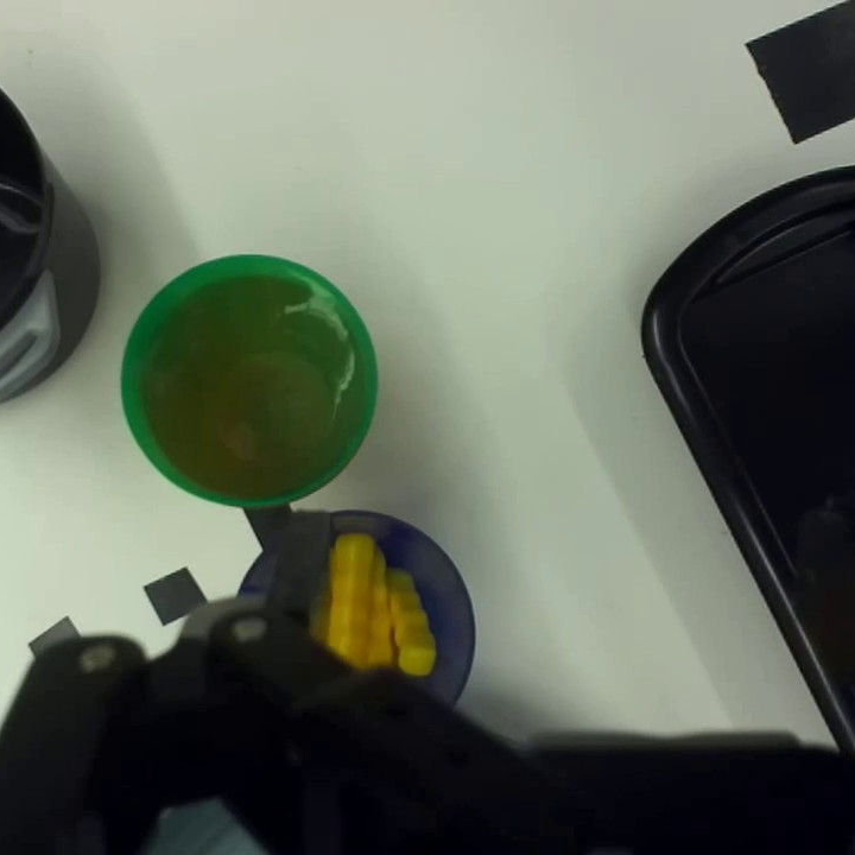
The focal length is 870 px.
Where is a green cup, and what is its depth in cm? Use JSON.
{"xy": [247, 358], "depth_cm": 34.4}
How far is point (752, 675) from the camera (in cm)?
34.9
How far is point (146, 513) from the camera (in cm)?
35.3
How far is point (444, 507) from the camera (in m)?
0.354
